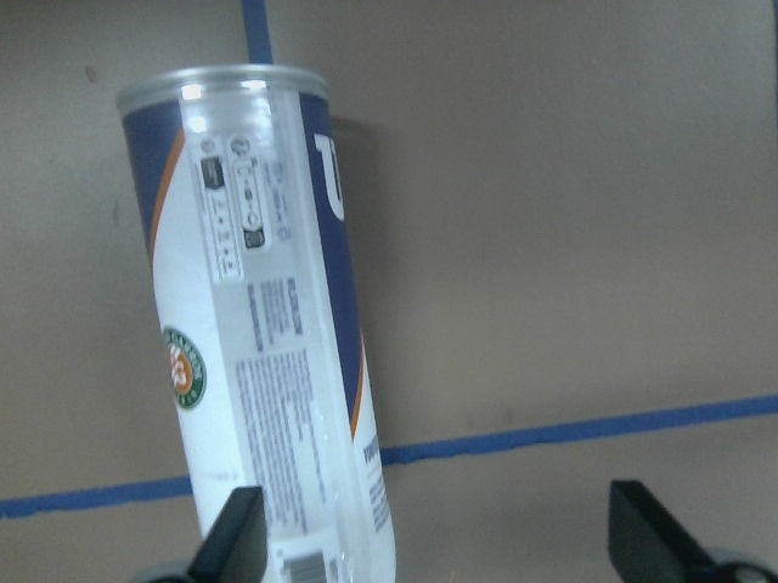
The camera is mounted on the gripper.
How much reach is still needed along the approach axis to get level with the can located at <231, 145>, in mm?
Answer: 25
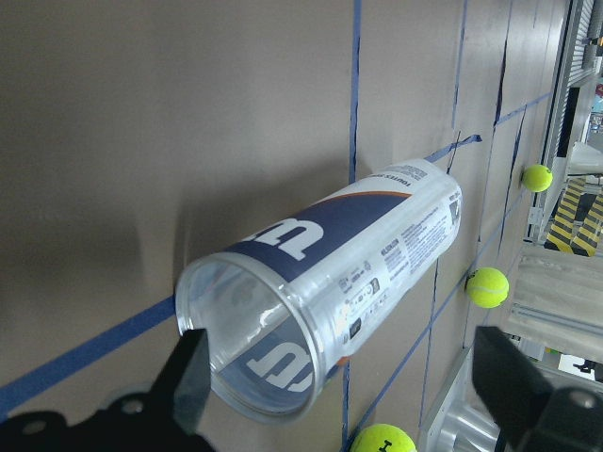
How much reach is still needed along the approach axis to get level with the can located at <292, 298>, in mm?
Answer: 7
